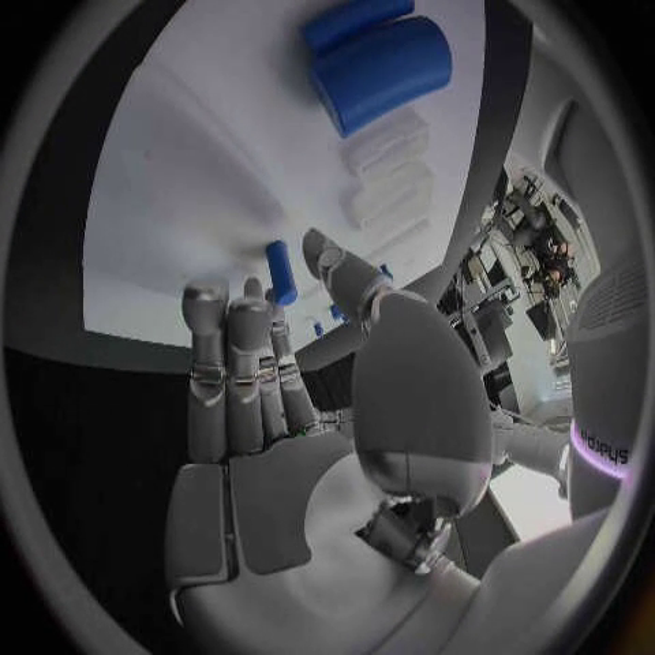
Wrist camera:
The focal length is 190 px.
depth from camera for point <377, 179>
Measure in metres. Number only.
0.121
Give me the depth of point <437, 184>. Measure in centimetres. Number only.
13.7
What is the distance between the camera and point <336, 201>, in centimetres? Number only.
12.9
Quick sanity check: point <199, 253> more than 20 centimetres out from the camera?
No
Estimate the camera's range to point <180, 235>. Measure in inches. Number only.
3.7
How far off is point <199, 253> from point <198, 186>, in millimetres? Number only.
47
